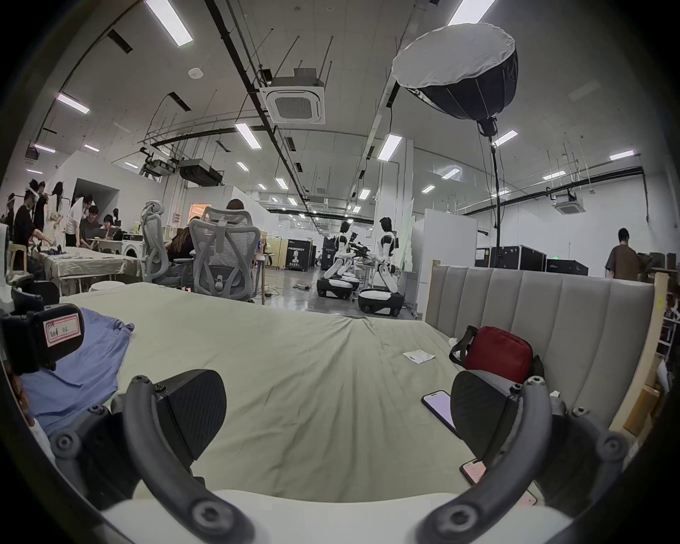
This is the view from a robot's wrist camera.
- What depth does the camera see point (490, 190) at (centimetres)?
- roughly 574.6 centimetres
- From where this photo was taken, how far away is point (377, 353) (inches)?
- roughly 25.9 inches
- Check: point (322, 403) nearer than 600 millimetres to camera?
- yes
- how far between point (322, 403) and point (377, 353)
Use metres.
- roughly 0.327 metres
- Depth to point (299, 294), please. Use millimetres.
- roughly 3862 millimetres
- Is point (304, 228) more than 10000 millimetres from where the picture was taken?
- no
